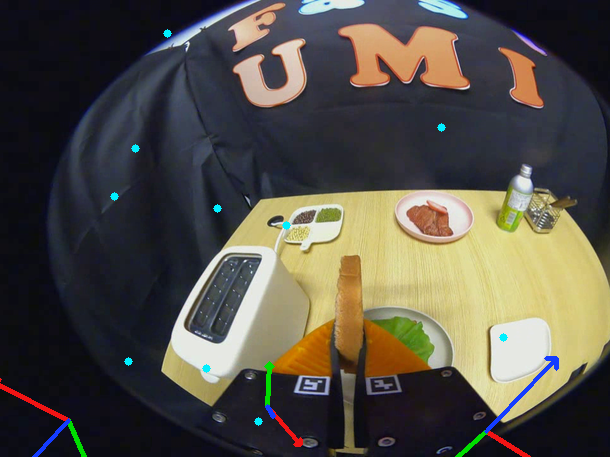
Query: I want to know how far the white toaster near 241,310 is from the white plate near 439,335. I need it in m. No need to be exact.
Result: approx. 0.28m
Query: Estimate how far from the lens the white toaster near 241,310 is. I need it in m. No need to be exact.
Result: approx. 0.21m
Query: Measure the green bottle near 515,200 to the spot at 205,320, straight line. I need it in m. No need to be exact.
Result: approx. 0.63m
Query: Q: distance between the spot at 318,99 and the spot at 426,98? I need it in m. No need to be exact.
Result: approx. 0.36m
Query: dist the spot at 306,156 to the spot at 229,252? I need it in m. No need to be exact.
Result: approx. 0.62m
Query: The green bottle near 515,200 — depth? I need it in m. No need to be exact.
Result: approx. 0.28m
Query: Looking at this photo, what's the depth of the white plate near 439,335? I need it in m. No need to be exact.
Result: approx. 0.23m
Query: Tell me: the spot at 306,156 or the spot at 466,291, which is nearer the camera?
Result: the spot at 466,291
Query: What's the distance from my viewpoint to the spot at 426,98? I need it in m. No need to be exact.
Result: approx. 0.43m
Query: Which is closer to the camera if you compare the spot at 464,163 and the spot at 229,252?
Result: the spot at 229,252
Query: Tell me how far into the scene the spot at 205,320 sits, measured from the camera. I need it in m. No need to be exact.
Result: approx. 0.22m
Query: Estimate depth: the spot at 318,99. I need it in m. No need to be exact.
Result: approx. 0.59m
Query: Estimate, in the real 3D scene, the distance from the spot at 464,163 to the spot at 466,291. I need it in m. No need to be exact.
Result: approx. 0.52m
